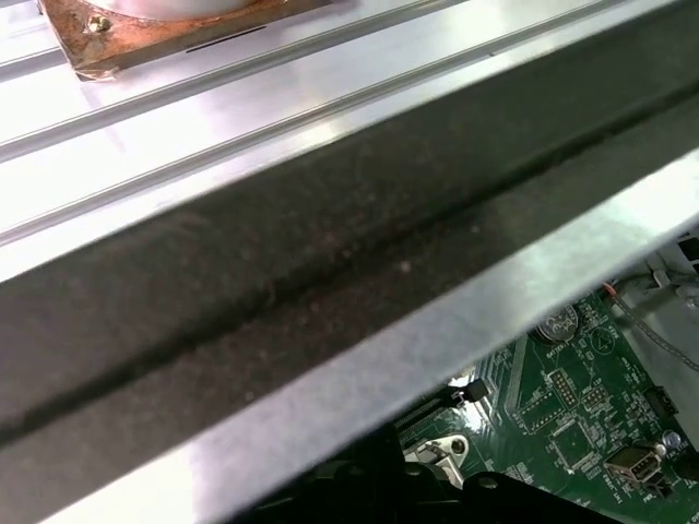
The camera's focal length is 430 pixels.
<question>What's the camera depth reading for the spot at pixel [63, 176]?
a: 12.2 cm
b: 19.1 cm</question>
<answer>b</answer>
<question>What's the camera depth reading for the spot at pixel [63, 186]?
a: 82.9 cm
b: 39.7 cm
c: 19.0 cm</question>
<answer>c</answer>
<question>What's the camera depth reading for the spot at pixel [519, 454]?
a: 46.4 cm
b: 17.6 cm
c: 75.4 cm
d: 28.6 cm</question>
<answer>b</answer>
<question>What's the camera depth reading for the spot at pixel [664, 320]?
a: 21.7 cm
b: 66.5 cm
c: 31.5 cm
d: 45.8 cm</question>
<answer>a</answer>
<question>What's the camera depth reading for the spot at pixel [450, 171]?
a: 3.1 cm
b: 4.4 cm</question>
<answer>a</answer>
